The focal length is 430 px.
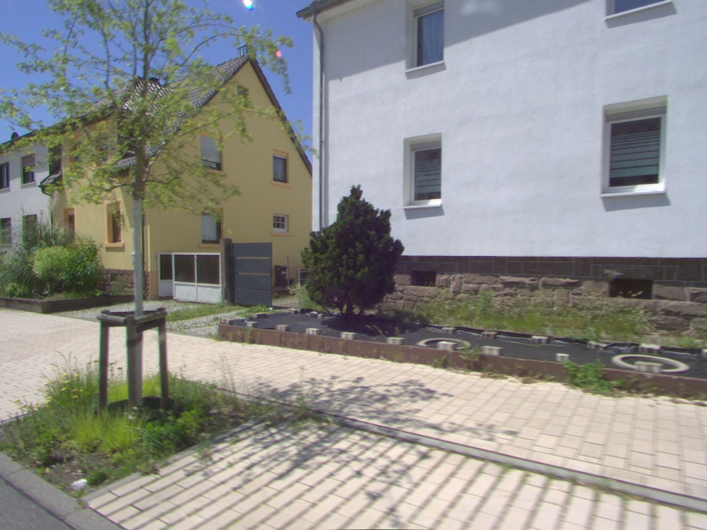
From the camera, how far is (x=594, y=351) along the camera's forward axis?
608 cm

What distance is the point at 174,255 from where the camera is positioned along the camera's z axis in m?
14.9

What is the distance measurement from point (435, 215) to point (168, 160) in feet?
18.1

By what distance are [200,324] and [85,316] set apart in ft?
13.8

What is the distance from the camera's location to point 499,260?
26.6 feet

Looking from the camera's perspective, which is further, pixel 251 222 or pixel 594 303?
pixel 251 222

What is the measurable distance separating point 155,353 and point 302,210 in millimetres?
14805

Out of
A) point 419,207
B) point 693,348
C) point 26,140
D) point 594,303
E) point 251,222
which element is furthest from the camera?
point 251,222

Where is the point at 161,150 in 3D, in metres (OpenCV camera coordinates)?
(-1.90, -1.09, 4.45)

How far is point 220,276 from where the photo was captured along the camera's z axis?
1332 centimetres

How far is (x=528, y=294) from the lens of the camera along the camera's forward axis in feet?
25.5

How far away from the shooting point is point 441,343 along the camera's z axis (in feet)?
22.5

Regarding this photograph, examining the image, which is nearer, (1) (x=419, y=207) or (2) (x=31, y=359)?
(2) (x=31, y=359)

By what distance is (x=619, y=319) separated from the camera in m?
6.74

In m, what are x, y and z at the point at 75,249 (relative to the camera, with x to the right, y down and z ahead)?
(-10.65, -0.57, 17.31)

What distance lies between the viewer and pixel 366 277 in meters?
7.45

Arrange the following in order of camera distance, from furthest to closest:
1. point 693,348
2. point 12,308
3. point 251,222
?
1. point 251,222
2. point 12,308
3. point 693,348

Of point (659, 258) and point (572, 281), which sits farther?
point (572, 281)

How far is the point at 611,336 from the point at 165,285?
1425 centimetres

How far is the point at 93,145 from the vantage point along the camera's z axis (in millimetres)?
4226

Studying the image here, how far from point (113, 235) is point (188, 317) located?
816 cm

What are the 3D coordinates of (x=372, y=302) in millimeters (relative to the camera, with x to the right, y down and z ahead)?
(356, 651, 7868)

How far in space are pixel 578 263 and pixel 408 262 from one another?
3.36 m
